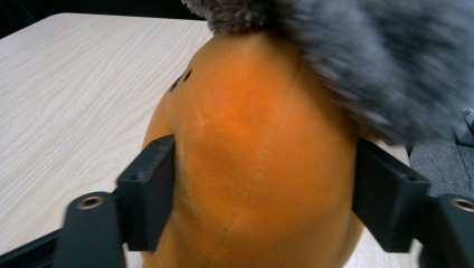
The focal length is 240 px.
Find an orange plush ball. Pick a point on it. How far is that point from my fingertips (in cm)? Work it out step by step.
Where the fingertips would meet: at (257, 150), depth ≈ 11.4 cm
Orange plush ball: at (250, 114), depth ≈ 7.2 cm
Forward = object depth − fingertip depth = 7.2 − 11.4 = -4.2 cm
Right of the fingertips ≈ -0.5 cm
Down from the fingertips ≈ -1.3 cm
Total distance = √(forward² + right² + down²) = √((-4.2)² + (-0.5)² + (-1.3)²) = 4.4 cm
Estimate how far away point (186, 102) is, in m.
0.08
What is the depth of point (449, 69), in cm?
7.3
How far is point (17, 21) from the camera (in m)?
1.28
